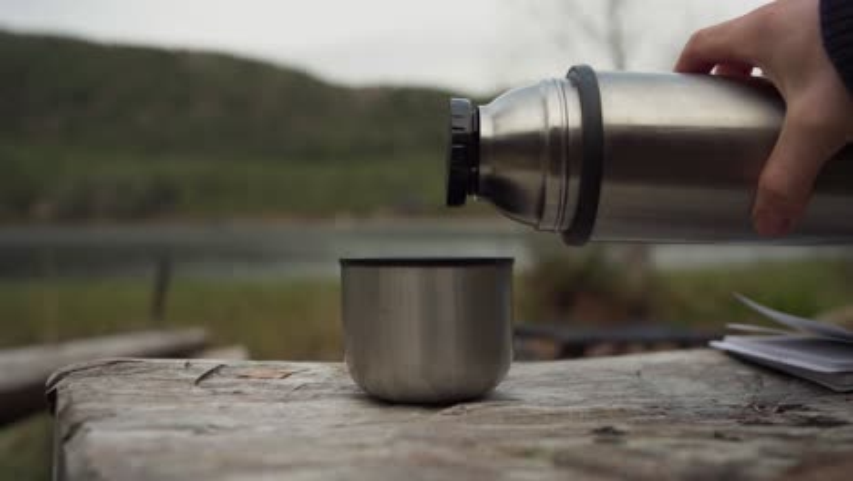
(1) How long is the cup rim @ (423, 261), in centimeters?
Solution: 8.2
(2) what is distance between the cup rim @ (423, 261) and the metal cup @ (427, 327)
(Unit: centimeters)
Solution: 3.1
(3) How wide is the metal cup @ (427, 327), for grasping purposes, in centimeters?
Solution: 7.8
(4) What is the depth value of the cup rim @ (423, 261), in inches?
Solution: 21.6
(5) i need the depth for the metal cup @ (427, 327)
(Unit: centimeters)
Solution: 54.5
